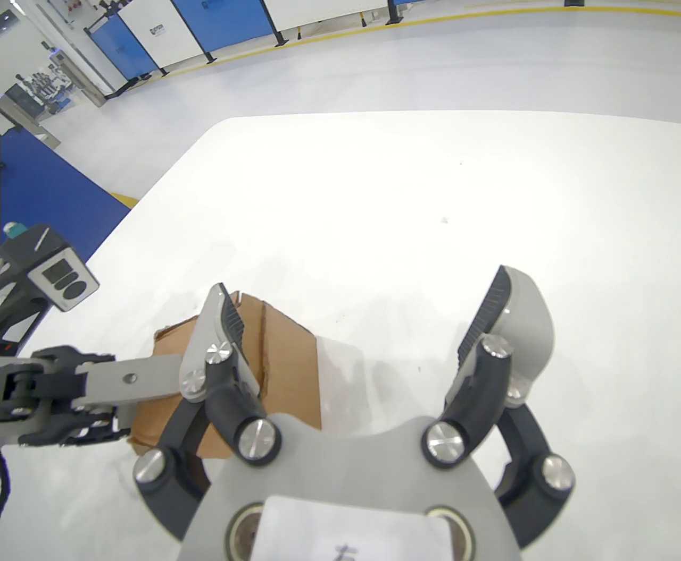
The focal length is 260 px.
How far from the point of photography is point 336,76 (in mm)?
2125

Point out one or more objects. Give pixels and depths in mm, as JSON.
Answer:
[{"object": "carton", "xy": [288, 361], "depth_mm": 169}]

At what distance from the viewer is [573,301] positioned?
0.186 meters

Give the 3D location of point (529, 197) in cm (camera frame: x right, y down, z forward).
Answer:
(16.6, -6.9, 24.0)

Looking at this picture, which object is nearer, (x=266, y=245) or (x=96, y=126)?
(x=266, y=245)

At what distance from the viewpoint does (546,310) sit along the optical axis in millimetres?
79

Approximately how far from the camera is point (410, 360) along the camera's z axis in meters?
0.194

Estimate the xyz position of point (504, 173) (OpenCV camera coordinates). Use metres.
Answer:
(0.155, -0.100, 0.262)

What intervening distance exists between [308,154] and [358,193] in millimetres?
127

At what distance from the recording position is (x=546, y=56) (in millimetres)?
1495

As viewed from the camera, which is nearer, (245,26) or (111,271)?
(111,271)

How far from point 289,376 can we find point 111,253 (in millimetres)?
421

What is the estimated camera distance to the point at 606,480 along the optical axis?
0.436ft

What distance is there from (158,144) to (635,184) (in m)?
3.501

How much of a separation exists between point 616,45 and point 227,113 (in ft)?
9.869

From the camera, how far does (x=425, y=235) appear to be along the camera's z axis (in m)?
0.248

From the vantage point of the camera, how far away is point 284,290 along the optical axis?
0.256 metres

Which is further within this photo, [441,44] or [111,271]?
[441,44]
